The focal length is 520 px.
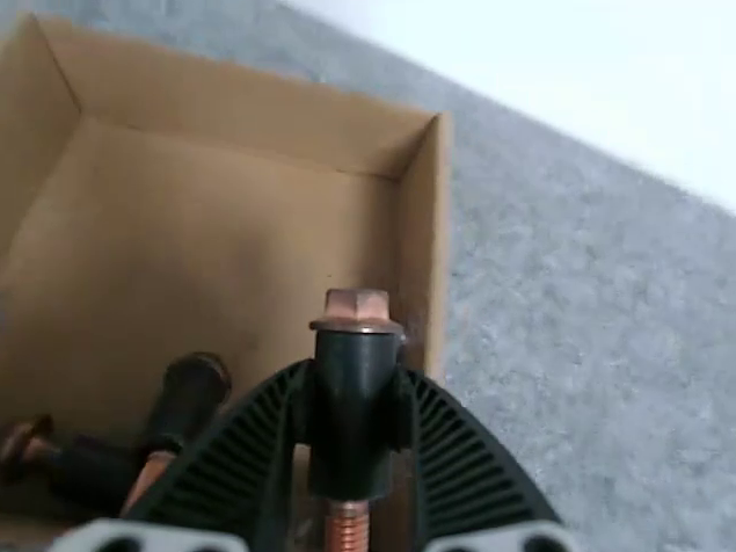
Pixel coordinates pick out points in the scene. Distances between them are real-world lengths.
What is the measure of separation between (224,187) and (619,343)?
18.6 cm

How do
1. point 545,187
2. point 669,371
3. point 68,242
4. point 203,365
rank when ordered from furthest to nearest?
point 545,187 → point 669,371 → point 68,242 → point 203,365

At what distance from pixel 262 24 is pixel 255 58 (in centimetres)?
2.5

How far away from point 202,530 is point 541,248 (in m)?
0.207

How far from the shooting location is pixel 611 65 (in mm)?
242

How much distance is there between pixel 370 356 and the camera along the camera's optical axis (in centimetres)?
11.0

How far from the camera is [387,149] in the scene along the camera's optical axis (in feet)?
0.710

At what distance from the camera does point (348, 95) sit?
7.64 inches

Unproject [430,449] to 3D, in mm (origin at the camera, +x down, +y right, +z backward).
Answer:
(32, 12, -96)

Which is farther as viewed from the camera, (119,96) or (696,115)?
(696,115)

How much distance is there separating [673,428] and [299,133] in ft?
0.655

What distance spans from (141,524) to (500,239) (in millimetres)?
202

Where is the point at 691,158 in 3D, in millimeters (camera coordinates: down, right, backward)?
(-61, 166, -266)

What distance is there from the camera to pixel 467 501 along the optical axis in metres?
0.083

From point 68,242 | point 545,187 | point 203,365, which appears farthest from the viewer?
point 545,187

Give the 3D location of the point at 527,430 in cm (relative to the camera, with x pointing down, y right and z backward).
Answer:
(6.1, 6.4, -20.6)

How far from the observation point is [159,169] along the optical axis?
0.220 meters

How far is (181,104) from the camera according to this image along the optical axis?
20.4cm

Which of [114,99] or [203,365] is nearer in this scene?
[203,365]

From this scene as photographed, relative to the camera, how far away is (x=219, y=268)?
0.681 feet

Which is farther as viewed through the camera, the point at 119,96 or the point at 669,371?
the point at 669,371

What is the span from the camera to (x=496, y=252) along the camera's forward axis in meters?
0.239
